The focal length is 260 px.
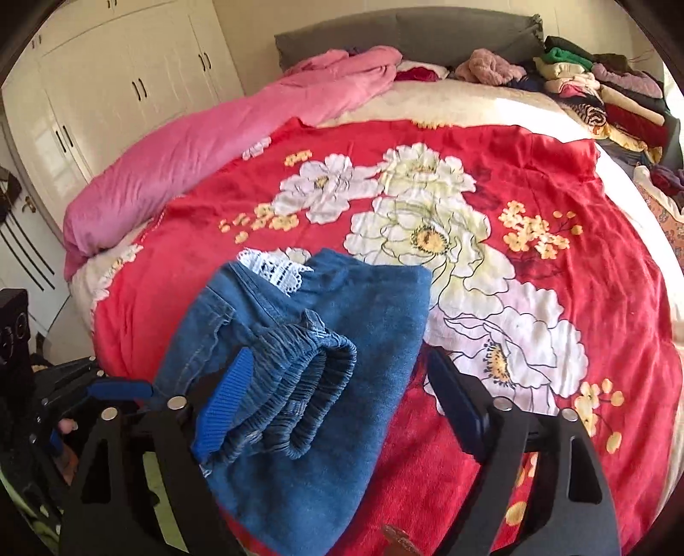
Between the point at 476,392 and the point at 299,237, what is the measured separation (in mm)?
257

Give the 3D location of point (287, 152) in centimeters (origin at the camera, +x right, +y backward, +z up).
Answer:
(-11.4, -52.2, 28.5)

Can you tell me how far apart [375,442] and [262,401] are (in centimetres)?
7.4

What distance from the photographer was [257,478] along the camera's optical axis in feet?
0.448

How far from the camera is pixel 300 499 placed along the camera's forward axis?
122 mm

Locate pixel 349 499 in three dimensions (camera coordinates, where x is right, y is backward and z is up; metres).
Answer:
(0.006, -0.120, -0.134)

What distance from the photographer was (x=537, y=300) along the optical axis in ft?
0.580

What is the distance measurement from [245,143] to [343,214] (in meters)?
0.466

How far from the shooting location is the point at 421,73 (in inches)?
46.00

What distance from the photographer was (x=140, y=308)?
287 millimetres

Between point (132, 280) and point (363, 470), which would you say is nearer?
point (363, 470)

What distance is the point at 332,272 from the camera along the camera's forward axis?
214 millimetres

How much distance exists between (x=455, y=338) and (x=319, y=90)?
880 millimetres

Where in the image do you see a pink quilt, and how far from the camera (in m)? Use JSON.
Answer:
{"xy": [205, 141], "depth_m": 0.529}

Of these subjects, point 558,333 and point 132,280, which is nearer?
point 558,333

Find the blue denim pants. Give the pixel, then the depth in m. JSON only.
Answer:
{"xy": [308, 364], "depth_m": 0.158}

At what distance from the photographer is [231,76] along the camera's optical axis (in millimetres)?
2046

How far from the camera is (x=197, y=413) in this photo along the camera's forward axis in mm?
66

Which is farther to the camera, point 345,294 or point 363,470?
point 345,294

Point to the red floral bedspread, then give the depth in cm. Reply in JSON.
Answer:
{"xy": [534, 299], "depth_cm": 17.8}
